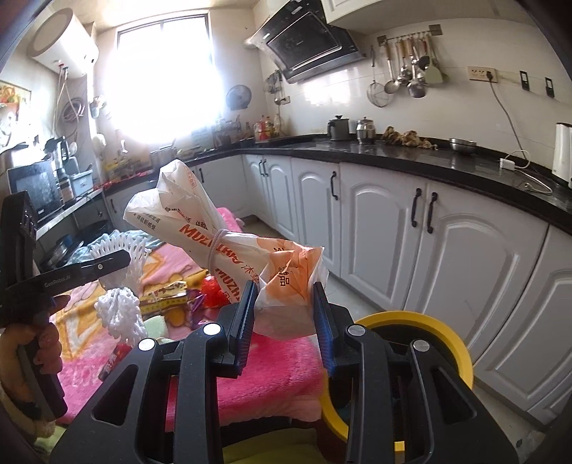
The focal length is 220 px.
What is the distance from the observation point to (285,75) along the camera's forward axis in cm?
158.8

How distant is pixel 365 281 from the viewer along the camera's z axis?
3.079ft

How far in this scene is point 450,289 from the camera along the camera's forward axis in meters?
0.532

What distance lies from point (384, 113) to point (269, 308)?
4.563 ft

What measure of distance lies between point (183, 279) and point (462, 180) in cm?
72.7

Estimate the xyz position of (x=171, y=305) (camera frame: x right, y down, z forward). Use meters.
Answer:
(-0.224, 0.143, 0.382)

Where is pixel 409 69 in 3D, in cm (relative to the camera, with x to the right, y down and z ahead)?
(67.1, -88.8, 77.5)

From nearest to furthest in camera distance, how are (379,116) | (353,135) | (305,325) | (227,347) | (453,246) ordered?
(227,347)
(305,325)
(453,246)
(379,116)
(353,135)

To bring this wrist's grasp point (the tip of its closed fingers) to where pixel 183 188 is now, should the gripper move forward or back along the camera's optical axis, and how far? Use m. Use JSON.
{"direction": "forward", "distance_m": 0.024}

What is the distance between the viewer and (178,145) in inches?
77.31

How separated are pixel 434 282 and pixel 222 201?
173.6 cm

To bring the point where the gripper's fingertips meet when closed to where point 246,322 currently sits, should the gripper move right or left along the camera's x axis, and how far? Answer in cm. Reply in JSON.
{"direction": "left", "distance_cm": 1.7}

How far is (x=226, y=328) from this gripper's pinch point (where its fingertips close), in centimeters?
5.2

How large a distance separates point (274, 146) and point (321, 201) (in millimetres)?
574

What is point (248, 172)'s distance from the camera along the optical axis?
5.980ft

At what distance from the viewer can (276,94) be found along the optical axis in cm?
198.9

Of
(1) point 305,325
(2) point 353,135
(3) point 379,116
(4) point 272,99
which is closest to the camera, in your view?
(1) point 305,325

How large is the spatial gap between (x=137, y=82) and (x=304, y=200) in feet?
7.204

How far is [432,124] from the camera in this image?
839mm

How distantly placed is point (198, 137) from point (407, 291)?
2.280 meters

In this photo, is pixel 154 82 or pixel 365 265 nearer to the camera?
pixel 365 265

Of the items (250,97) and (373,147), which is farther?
(250,97)

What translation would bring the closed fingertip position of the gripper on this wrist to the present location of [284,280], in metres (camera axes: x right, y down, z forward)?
(-0.001, -0.014, -0.020)

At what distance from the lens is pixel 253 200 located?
1.982 metres

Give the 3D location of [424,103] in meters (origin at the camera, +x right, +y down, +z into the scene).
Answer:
(0.738, -0.691, 0.823)

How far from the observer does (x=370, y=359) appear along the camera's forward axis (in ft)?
0.198

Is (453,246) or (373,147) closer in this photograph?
(453,246)
